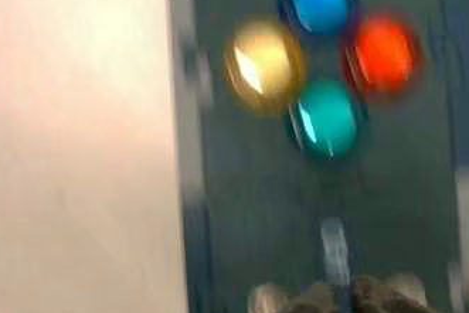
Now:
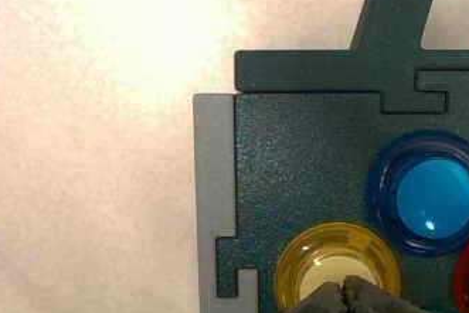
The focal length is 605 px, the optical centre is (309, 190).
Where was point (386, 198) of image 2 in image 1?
[290, 10]
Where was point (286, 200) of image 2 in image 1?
[228, 15]
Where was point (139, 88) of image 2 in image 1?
[133, 15]
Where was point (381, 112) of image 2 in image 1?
out of view
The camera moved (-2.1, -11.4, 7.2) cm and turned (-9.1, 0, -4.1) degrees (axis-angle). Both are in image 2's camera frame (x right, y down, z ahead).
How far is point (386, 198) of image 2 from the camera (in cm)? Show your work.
Same point in image 1: (290, 10)
Lens distortion: small
Corrected for the turn = (290, 10) rotated by (9.1, 0, 4.1) degrees = (306, -102)
Parallax in y = -102 - 198 = -300 px
Pixels from centre = -102 - 190 = -292 px
Depth = (focal length * move down - pixels from centre * move ahead) / parallax = (605 * (-11.4) - (-292) * 7.2) / (-300) = (-6897 - (-2102.4)) / (-300) = -4794.6 / (-300) = 16.0 cm
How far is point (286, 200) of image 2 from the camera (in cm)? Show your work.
Same point in image 1: (228, 15)
Lens distortion: small
Corrected for the turn = (228, 15) rotated by (9.1, 0, 4.1) degrees = (240, -101)
Parallax in y = -101 - 200 = -301 px
Pixels from centre = -101 - 190 = -291 px
Depth = (focal length * move down - pixels from centre * move ahead) / parallax = (605 * (-11.4) - (-291) * 7.2) / (-301) = (-6897 - (-2095.2)) / (-301) = -4801.8 / (-301) = 16.0 cm
